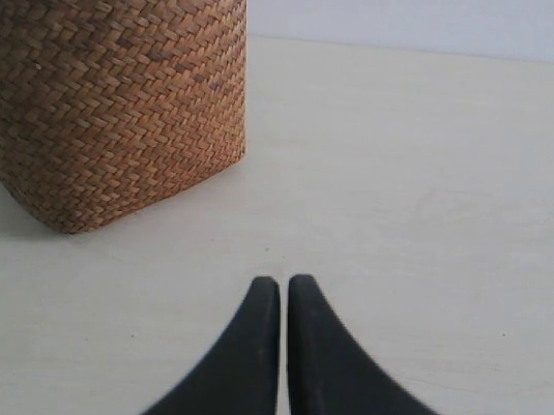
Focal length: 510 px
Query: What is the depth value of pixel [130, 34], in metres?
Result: Around 0.283 m
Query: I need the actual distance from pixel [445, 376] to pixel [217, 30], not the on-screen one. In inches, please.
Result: Around 10.0 in
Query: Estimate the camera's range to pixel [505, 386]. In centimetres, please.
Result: Around 29.9 cm
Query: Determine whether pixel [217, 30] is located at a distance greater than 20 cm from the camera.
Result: Yes
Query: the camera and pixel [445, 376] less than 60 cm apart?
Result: Yes
